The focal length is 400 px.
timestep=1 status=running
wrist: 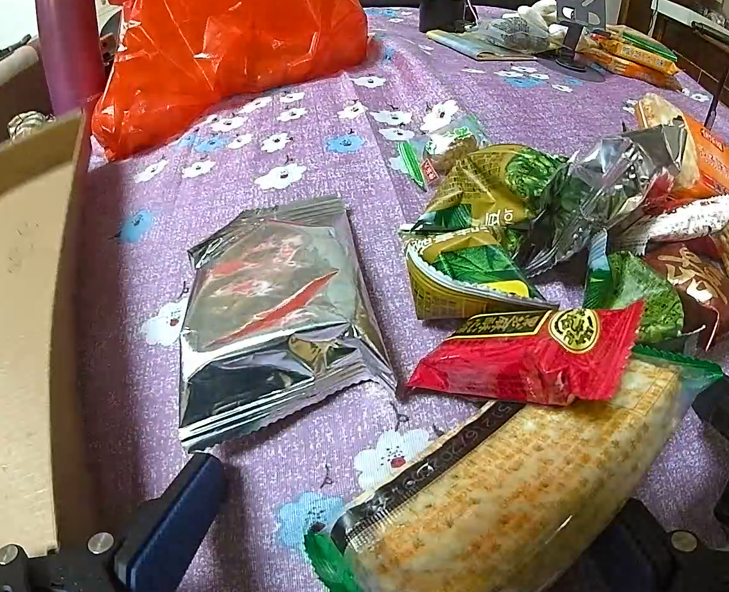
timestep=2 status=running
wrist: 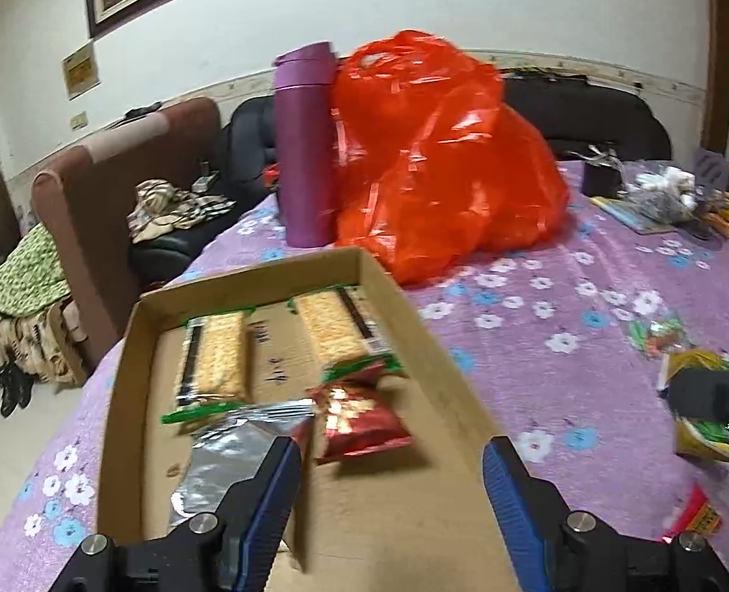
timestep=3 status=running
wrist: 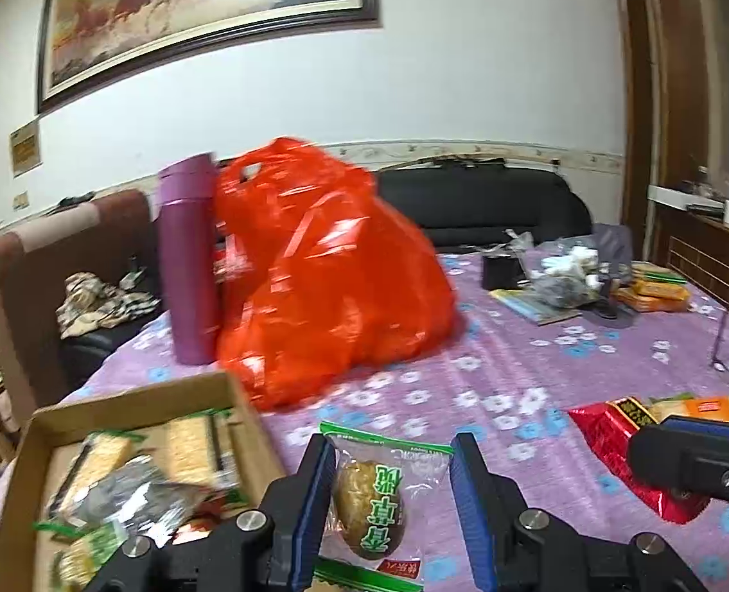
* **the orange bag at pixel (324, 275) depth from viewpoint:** 34 cm
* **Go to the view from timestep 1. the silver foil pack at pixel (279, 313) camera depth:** 12 cm
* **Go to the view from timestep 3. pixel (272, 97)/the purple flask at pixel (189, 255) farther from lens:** Pixel (272, 97)
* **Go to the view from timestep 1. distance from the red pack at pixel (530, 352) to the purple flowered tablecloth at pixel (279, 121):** 23 cm
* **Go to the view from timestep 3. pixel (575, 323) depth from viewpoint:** 45 cm
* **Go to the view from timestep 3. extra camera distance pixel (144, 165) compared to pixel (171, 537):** 151 cm
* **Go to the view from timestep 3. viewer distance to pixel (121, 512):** 16 cm
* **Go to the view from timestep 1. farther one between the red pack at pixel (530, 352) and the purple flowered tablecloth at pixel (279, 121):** The purple flowered tablecloth
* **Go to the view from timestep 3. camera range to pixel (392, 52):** 149 cm
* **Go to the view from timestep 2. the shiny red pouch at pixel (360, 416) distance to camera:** 20 cm
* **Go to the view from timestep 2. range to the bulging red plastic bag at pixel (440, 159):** 33 cm
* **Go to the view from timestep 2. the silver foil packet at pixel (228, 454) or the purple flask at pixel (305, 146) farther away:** The purple flask
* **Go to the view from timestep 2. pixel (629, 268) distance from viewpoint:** 32 cm
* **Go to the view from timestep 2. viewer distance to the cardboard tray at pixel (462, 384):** 21 cm
